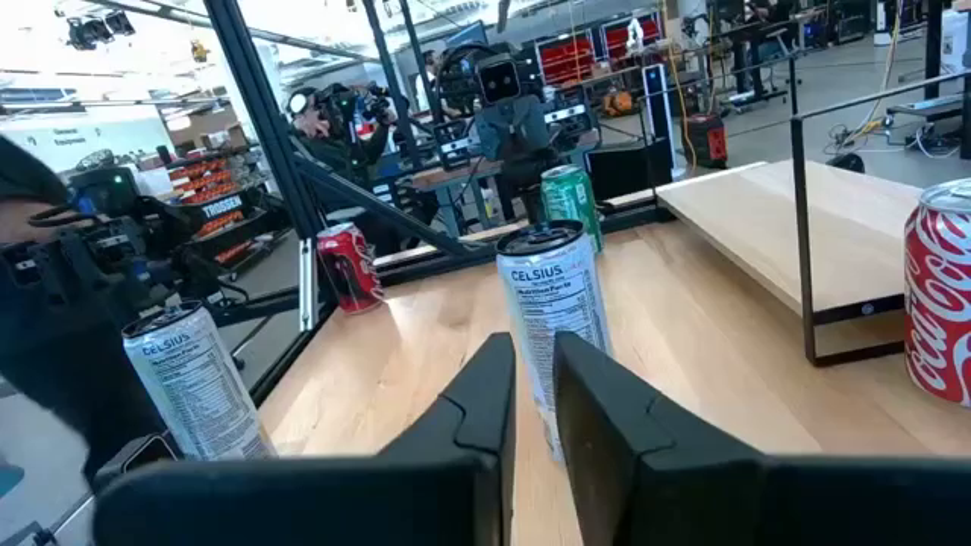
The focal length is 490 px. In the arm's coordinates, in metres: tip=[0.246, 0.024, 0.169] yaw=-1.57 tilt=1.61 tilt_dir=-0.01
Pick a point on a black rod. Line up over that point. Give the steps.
Black rod: pixel (797, 179)
Where the gripper would land: below the image
Offset right in the image ≈ 0.188 m
Offset up in the image ≈ 0.222 m
Image right, in the arm's axes = (cos(yaw), sin(yaw)) = (cos(-1.57), sin(-1.57)) = (0.001, -1.000)
Image up, in the arm's axes = (-sin(yaw), cos(yaw)) = (1.000, 0.001)
Move = offset right × image right + offset up × image up = 0.188 × (0.001, -1.000) + 0.222 × (1.000, 0.001) = (0.222, -0.188) m
Goal = tip + move = (0.246, 0.024) + (0.222, -0.188) = (0.468, -0.164) m
Distance to move = √(0.222² + (-0.188)²) = 0.291 m
Lined up to begin with (within 0.02 m)? 0.291 ≥ 0.02, so no
